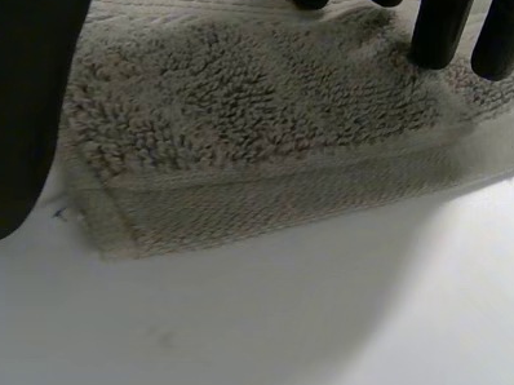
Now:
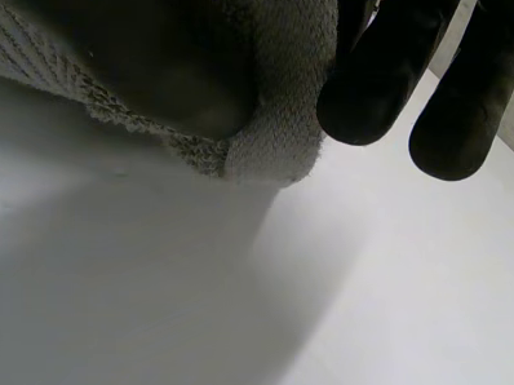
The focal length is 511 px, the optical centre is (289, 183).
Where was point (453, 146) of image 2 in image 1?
moved
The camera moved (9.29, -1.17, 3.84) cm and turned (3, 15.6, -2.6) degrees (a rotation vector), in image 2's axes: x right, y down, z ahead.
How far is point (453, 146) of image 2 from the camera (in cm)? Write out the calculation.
Same point in image 1: it moved, so can't triangulate
Depth ≈ 11.1 cm
